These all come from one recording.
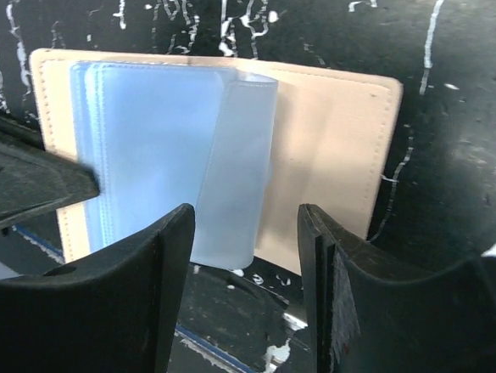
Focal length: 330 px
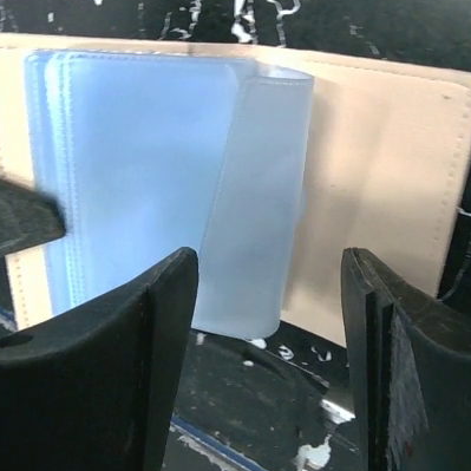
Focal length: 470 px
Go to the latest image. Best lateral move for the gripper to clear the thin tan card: left.
